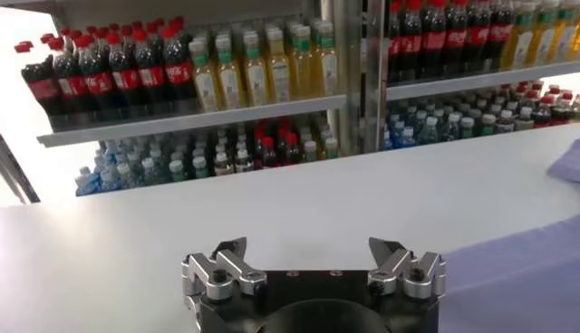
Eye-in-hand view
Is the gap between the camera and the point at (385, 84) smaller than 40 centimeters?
No
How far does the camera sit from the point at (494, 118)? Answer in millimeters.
Approximately 1013 millimeters.
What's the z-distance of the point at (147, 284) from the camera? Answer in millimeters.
250 millimeters from the camera.
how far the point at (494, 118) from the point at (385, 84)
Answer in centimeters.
It's about 49.0 centimeters.
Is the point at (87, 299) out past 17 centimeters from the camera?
Yes
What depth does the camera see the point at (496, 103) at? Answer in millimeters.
1129 millimeters or so.
